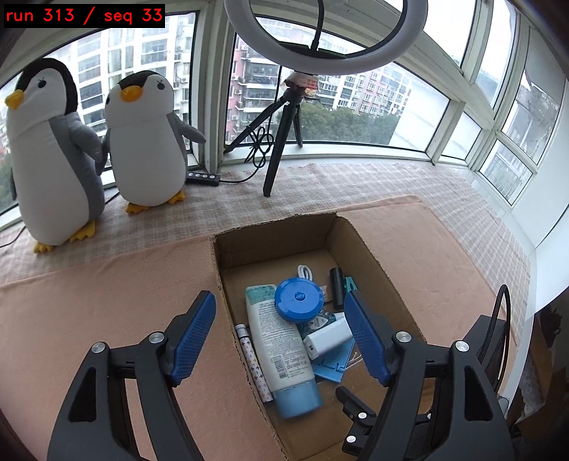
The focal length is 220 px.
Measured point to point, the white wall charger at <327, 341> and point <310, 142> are 458 millimetres apart.
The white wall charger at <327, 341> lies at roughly 186 millimetres from the camera.
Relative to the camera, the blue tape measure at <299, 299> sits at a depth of 204 millimetres.
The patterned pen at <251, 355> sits 175 millimetres from the camera.
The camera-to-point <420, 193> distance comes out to 511 millimetres.
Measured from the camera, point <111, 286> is 209 millimetres away.
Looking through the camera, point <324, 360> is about 197 millimetres away.
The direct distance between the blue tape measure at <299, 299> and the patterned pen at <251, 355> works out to 70 millimetres.
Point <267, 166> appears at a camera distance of 436 millimetres.
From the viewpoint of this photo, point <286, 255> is 282 millimetres away.
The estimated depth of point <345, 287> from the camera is 255 millimetres.
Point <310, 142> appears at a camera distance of 502 millimetres.
